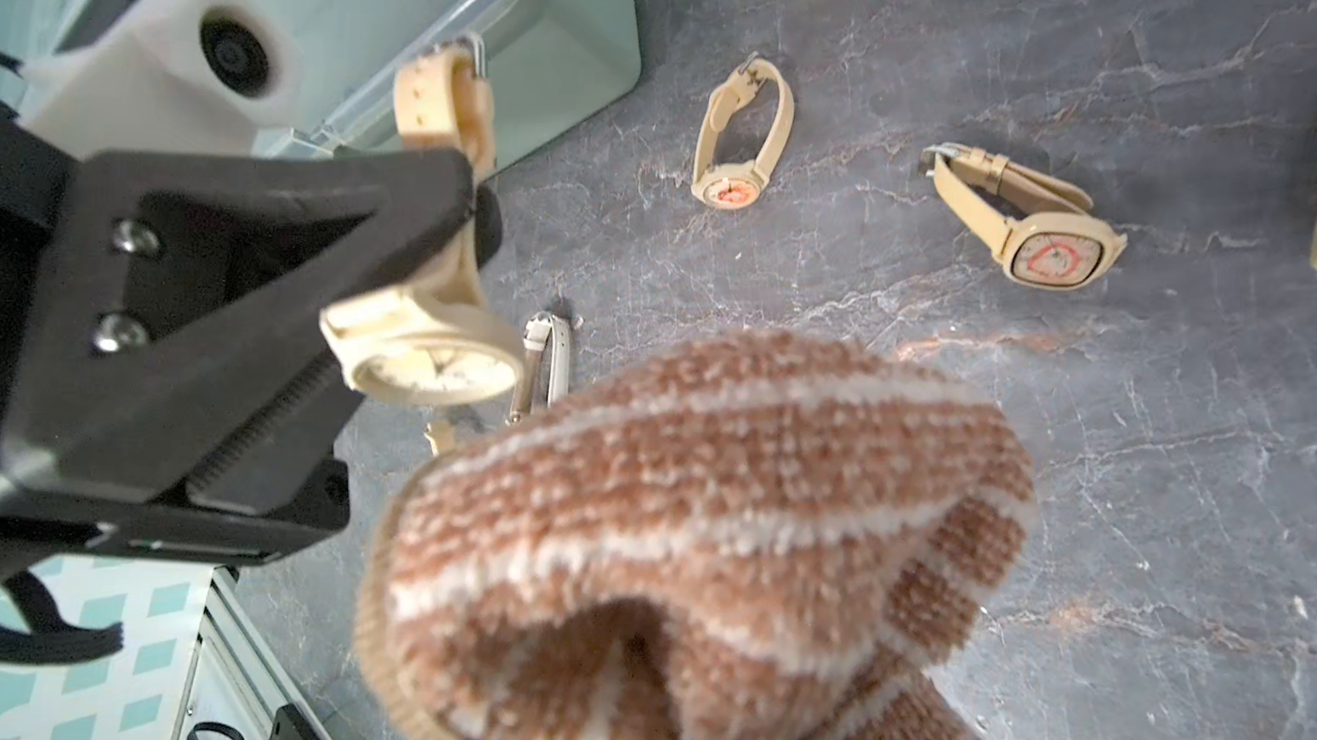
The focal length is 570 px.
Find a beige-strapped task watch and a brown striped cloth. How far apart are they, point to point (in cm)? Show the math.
Beige-strapped task watch: pixel (728, 184), depth: about 29.2 cm
Brown striped cloth: pixel (677, 581), depth: about 6.0 cm
Difference in the image plane: about 10.1 cm
Depth difference = 29.2 - 6.0 = 23.2 cm
Distance = sqrt(difference in the image plane^2 + depth difference^2) = sqrt(10.1^2 + 23.2^2) = 25.3 cm
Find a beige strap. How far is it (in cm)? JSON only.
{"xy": [728, 99], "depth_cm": 31.4}
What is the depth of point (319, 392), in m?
0.118
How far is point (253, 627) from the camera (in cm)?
55.8
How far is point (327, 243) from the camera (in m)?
0.130
